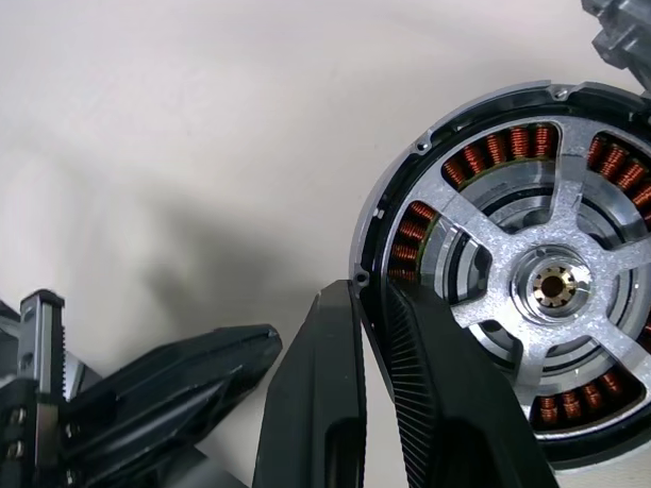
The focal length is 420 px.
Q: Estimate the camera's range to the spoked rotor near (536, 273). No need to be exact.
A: 9 cm
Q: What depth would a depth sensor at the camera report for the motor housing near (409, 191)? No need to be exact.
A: 10 cm
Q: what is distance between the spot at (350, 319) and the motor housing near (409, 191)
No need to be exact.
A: 4 cm
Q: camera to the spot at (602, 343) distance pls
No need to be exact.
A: 9 cm
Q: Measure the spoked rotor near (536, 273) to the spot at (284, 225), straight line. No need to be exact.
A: 11 cm
